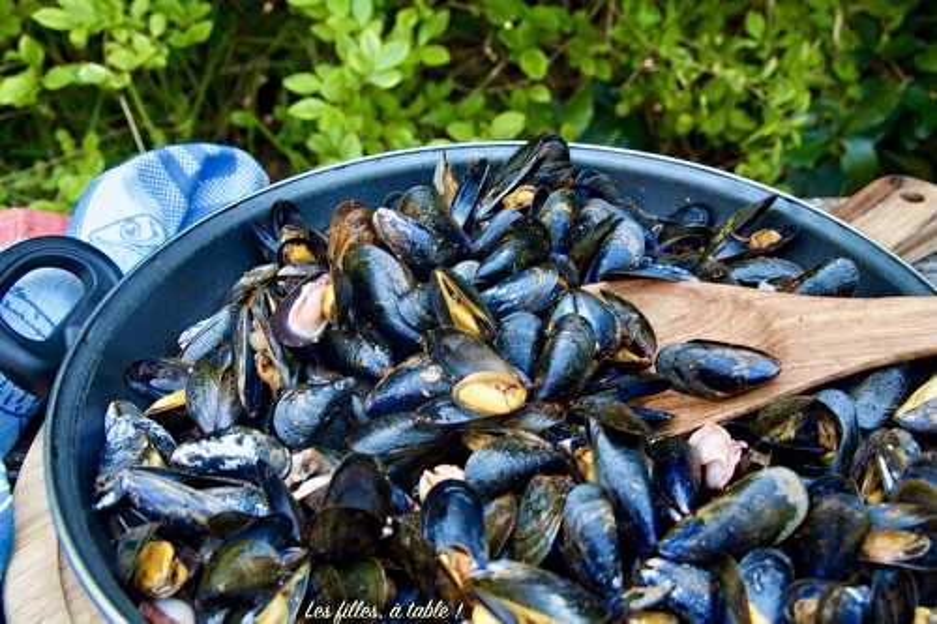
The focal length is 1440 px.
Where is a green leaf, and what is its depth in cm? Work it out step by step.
Position in the image: (75, 75)
Endpoints: (44, 79), (109, 72)
Apparent size = √((109 − 44)² + (79 − 72)²) = 65 px
Physical size ≈ 3.8 cm
Distance = focal length × physical size / apparent size = 1440 × 3.8 / 65 = 84.2 cm
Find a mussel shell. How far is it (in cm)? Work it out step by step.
Position in the image: (741, 518)
Endpoints: (662, 553), (804, 488)
Apparent size = √((804 − 662)² + (553 − 488)²) = 156 px
Physical size ≈ 5.5 cm
Distance = focal length × physical size / apparent size = 1440 × 5.5 / 156 = 50.8 cm
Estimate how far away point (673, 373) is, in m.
0.55
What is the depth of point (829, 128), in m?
1.04
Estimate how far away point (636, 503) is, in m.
0.51
